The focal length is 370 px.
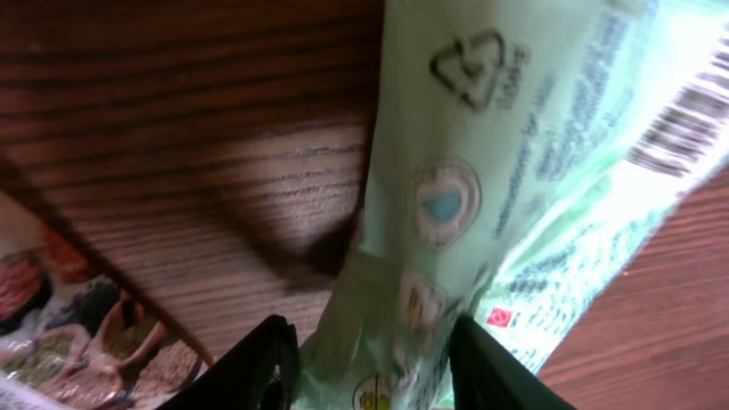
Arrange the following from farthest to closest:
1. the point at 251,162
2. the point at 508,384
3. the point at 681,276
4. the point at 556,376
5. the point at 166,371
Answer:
the point at 556,376
the point at 681,276
the point at 166,371
the point at 251,162
the point at 508,384

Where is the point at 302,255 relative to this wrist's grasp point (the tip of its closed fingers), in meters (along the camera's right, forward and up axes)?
(-0.016, 0.006, 0.020)

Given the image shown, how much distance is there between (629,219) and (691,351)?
0.409 ft

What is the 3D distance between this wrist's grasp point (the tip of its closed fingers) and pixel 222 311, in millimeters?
44

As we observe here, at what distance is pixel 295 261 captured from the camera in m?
0.102

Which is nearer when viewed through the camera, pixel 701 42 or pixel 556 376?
pixel 701 42

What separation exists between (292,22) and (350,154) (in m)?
0.030

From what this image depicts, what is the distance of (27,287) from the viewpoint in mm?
73

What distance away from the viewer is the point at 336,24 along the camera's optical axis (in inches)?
2.72

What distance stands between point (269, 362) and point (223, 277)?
1.25 inches

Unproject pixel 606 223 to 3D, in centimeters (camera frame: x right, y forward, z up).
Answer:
(6.5, 9.9, -0.5)

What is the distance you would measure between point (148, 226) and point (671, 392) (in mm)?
260

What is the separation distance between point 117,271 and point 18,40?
2.18 inches

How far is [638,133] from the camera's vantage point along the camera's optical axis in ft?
0.285

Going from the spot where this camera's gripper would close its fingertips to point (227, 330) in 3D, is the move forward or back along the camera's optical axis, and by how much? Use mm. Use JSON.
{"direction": "forward", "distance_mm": 19}

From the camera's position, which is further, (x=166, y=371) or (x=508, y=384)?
(x=166, y=371)

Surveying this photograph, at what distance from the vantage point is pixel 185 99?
0.073 m

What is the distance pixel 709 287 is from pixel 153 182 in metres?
0.194

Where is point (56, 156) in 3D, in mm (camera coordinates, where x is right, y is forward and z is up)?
(-63, 75, 10)

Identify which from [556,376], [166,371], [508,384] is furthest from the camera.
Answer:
[556,376]

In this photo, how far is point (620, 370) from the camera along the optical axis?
173mm

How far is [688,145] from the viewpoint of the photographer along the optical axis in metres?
0.093

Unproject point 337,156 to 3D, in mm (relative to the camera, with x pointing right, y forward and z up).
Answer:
(-6, 85, 11)

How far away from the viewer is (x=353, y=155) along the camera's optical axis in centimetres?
8.5

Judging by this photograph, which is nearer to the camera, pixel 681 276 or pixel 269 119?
pixel 269 119

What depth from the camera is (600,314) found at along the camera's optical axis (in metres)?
0.142

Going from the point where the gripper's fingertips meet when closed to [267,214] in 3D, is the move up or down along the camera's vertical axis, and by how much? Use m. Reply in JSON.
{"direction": "up", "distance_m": 0.032}
